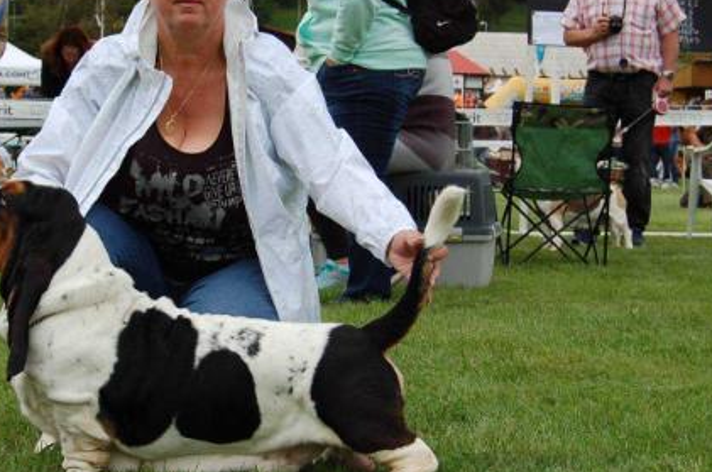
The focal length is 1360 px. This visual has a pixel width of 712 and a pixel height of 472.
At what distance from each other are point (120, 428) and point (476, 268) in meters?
4.43

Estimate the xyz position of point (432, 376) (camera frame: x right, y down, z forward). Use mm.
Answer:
(271, 503, 4928)

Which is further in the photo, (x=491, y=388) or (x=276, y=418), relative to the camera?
(x=491, y=388)

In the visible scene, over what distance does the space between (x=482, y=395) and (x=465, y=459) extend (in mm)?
900

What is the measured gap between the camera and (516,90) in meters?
19.3

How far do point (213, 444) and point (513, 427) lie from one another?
3.66 feet

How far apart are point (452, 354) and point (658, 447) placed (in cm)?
154

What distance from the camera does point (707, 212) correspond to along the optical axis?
16228mm

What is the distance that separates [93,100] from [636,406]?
6.61ft

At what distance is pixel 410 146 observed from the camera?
24.0 feet

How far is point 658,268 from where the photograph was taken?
8.82m

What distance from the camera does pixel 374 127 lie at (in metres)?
6.55

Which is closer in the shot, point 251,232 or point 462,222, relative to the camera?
point 251,232

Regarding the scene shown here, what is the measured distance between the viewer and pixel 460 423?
4.24 meters

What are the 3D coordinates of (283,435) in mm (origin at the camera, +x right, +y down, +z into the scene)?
(-180, 493, 3365)

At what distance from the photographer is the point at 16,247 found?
3.29 meters

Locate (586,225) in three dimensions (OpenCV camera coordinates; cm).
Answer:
(174, -8, 1054)

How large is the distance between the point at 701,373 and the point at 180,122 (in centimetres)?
234

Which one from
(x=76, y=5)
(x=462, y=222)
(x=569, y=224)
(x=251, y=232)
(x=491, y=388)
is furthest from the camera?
(x=76, y=5)

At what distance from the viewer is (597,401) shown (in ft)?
15.1

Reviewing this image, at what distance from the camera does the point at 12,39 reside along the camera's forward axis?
149 ft

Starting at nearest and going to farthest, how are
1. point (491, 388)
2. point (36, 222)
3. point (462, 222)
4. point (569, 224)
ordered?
point (36, 222) → point (491, 388) → point (462, 222) → point (569, 224)
